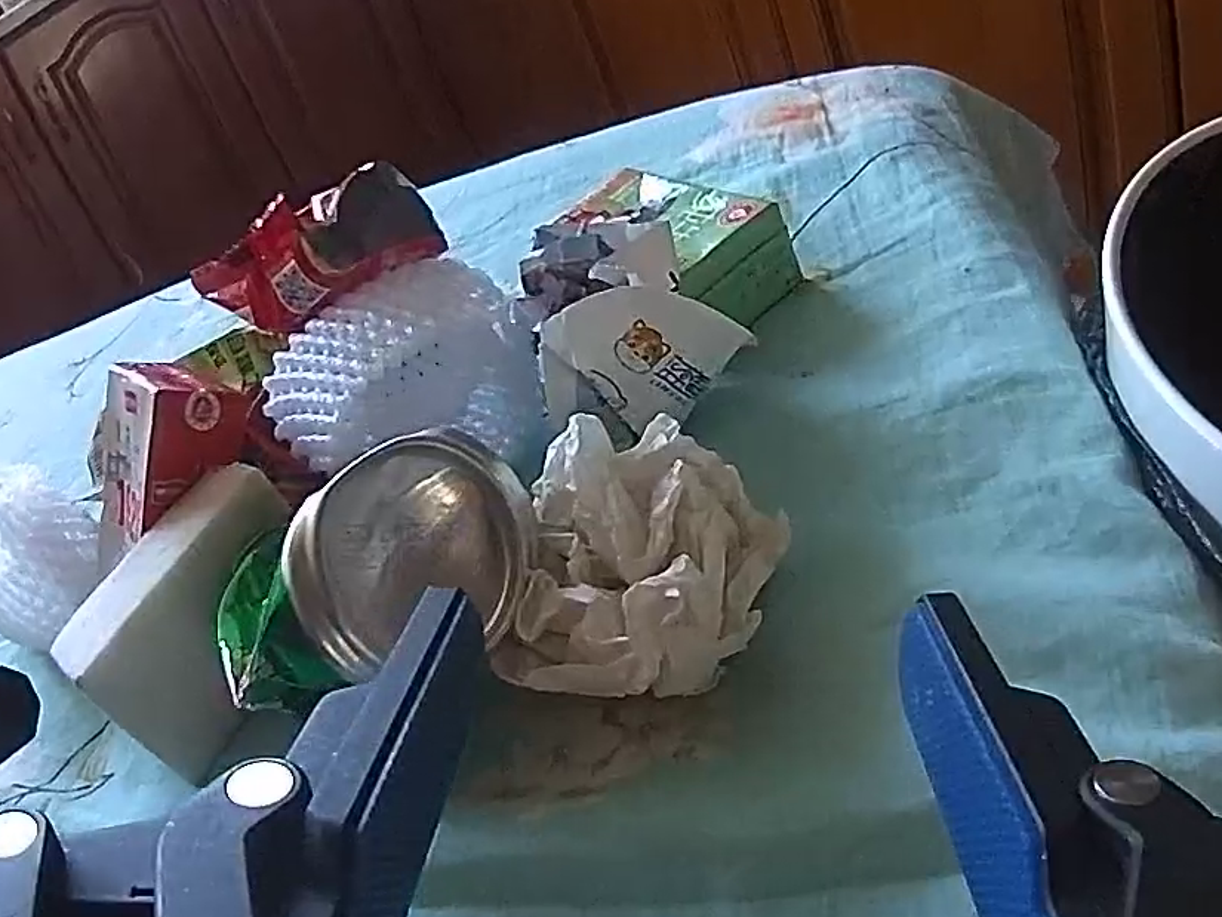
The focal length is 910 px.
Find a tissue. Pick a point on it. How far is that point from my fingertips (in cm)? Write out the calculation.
Where the fingertips would meet: at (692, 623), depth: about 12.9 cm
Tissue: at (652, 554), depth: about 17.6 cm
Forward = object depth - fingertip depth = 17.6 - 12.9 = 4.7 cm
Right of the fingertips: about -0.7 cm
Down from the fingertips: about -0.1 cm
Straight-line distance = sqrt(forward^2 + right^2 + down^2) = sqrt(4.7^2 + (-0.7)^2 + (-0.1)^2) = 4.8 cm
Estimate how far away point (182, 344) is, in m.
0.45
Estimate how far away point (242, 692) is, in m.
0.17
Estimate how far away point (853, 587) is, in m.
0.20
